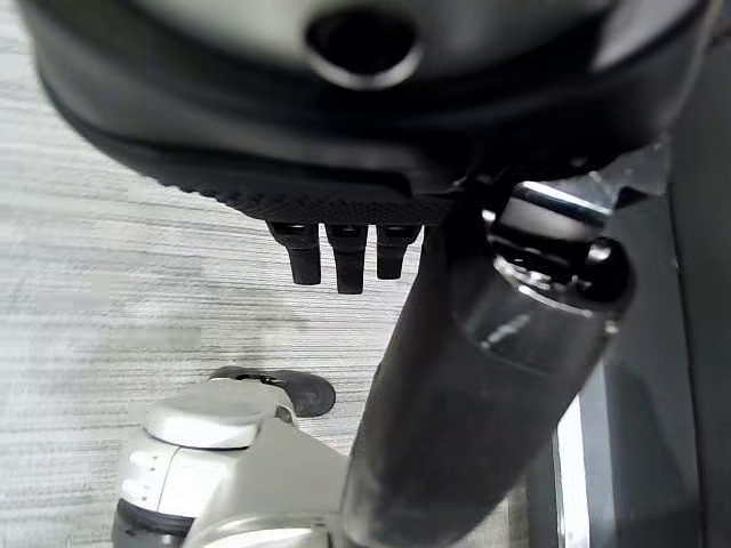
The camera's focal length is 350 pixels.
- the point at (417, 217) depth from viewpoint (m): 0.089
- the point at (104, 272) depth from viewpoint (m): 0.511
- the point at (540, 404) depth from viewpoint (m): 0.070
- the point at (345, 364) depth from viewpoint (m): 0.581
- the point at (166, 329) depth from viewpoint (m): 0.522
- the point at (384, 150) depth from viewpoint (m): 0.059
